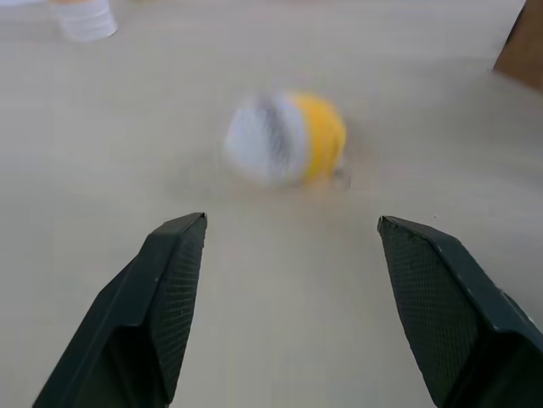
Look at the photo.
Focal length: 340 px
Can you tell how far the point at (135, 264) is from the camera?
The distance from the camera to the point at (135, 264) comes out to 6.8 centimeters.
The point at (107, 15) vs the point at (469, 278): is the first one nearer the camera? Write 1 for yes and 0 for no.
0
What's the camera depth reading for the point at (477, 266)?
Seen from the camera, the point at (477, 266) lies at a depth of 6.8 centimeters.
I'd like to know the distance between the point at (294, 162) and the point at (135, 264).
As the crow flies, the point at (294, 162) to the point at (135, 264) is 16.8 centimeters.
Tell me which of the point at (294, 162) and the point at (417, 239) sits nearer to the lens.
Of the point at (294, 162) and the point at (417, 239), the one in front from the camera's view is the point at (417, 239).
